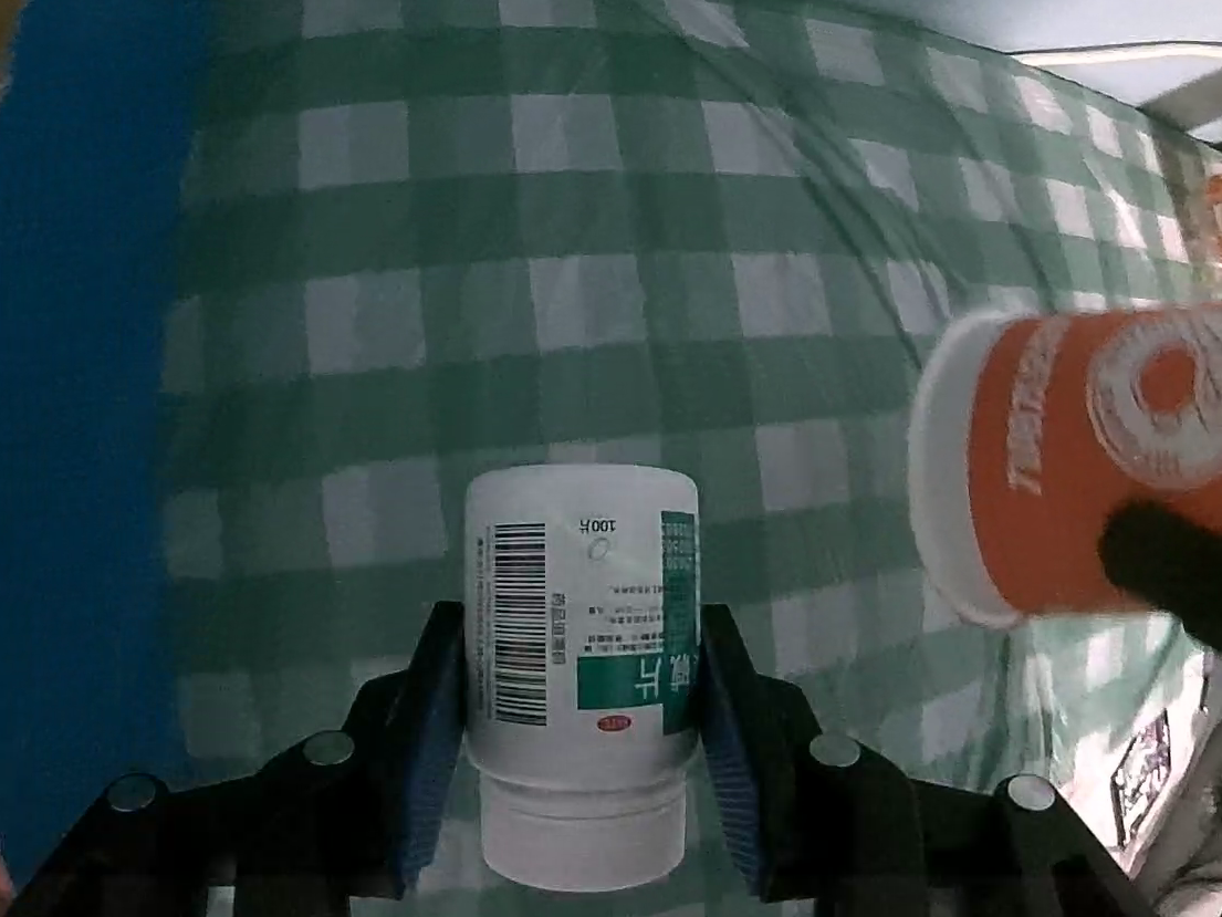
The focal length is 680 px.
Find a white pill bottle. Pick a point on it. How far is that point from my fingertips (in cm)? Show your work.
Where the fingertips would meet: pixel (575, 618), depth ≈ 13.1 cm
White pill bottle: pixel (577, 555), depth ≈ 9.5 cm
Forward = object depth − fingertip depth = 9.5 − 13.1 = -3.6 cm
Right of the fingertips ≈ 0.0 cm
Down from the fingertips ≈ -1.9 cm
Total distance = √(forward² + right² + down²) = √((-3.6)² + 0.0² + (-1.9)²) = 4.1 cm
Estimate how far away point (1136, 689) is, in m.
0.22
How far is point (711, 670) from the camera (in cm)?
10.0
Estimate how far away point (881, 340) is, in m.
0.20
